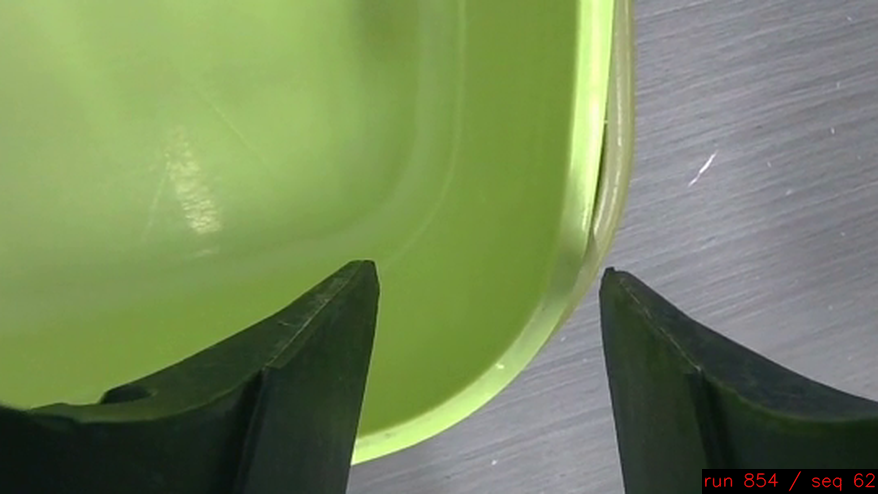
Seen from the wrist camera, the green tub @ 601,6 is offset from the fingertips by 2 cm to the right.
